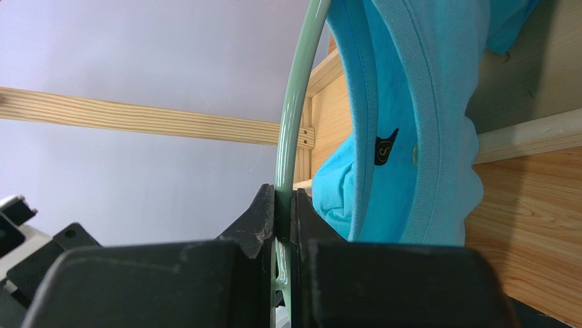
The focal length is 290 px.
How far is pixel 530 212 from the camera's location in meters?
0.265

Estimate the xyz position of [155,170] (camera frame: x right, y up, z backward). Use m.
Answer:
(-0.277, -0.015, -0.616)

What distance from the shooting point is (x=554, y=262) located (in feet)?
0.807

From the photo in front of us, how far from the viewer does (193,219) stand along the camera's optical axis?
0.655 m

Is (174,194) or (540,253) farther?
(174,194)

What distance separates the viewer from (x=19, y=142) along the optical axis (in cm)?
52.9

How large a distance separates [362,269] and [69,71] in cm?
68.3

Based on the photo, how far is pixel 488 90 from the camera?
0.307 metres

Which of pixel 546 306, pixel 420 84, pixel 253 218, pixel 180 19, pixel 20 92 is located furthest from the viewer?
pixel 180 19

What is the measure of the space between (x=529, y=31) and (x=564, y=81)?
0.063 m

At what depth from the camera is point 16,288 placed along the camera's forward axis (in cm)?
22.8

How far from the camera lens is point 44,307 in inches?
1.20

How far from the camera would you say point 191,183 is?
2.116 ft

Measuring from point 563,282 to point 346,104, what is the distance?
0.393 m

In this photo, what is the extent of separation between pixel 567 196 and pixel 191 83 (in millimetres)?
613

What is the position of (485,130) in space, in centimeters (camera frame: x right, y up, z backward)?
(20.8, 3.4, -30.4)

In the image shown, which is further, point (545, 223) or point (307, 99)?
point (307, 99)
